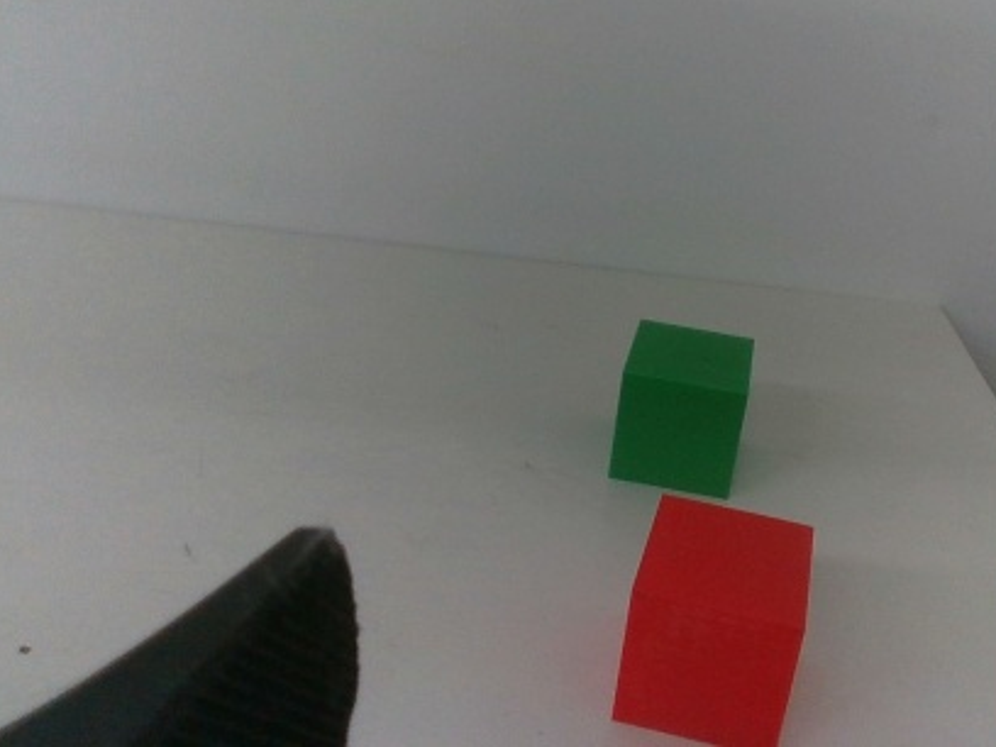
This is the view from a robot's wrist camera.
Up-down offset from the TCP line to the small matte bright-red cube, per the wrist camera?
1) up 4.6 inches
2) down 4.6 inches
2)
Which side of the fingers is the small matte bright-red cube on, and how far over?
right 0.6 inches
From this vantage point, how far off is the small matte bright-red cube?
1) 25.0 inches
2) 5.9 inches
3) 51.4 inches
4) 12.2 inches
4)
